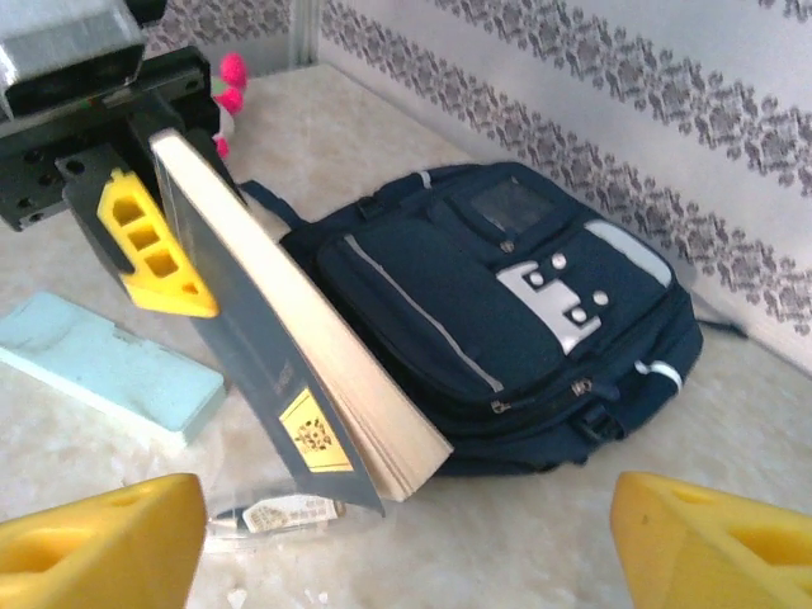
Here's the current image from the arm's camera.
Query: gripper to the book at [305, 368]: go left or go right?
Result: Left
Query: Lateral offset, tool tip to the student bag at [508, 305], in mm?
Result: Right: 100 millimeters
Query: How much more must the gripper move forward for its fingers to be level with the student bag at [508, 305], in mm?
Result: 369 millimeters
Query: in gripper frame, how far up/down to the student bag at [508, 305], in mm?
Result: Down: 134 millimeters
